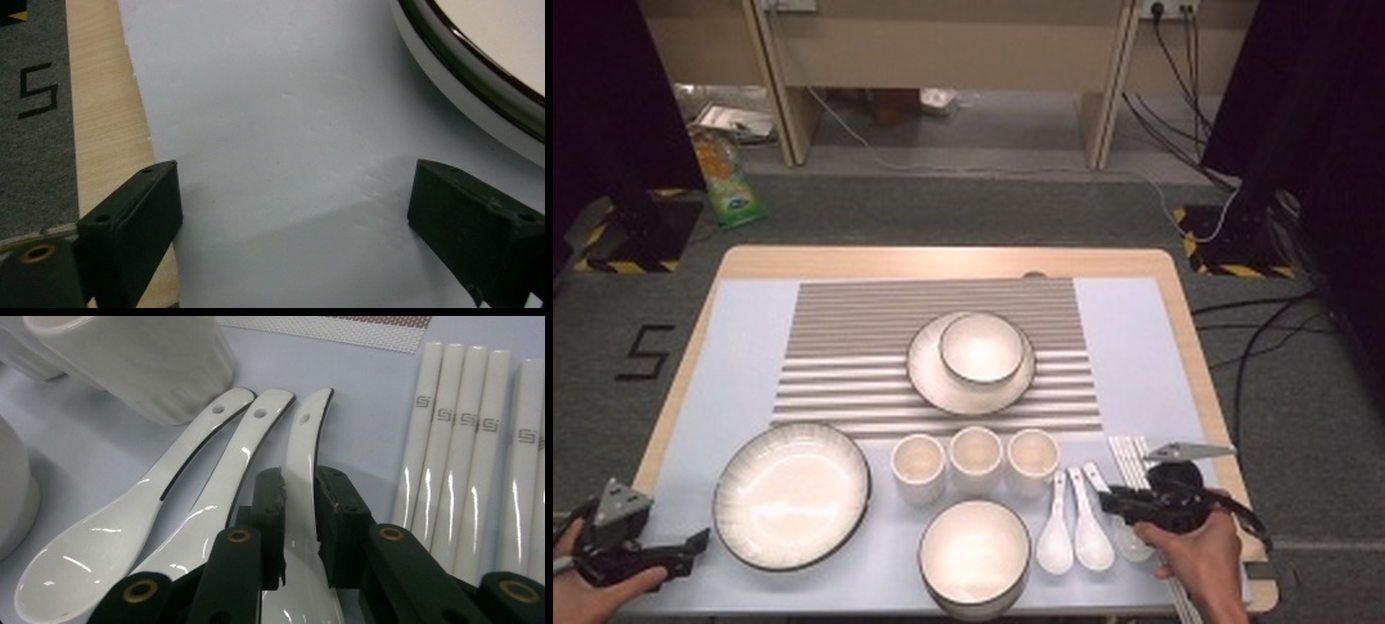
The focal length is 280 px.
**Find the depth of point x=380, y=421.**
11.8 centimetres.

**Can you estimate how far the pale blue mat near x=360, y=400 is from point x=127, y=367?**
9.7 centimetres.

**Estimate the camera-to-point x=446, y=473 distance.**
9.7 centimetres.

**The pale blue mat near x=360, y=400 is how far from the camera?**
12.4 centimetres.

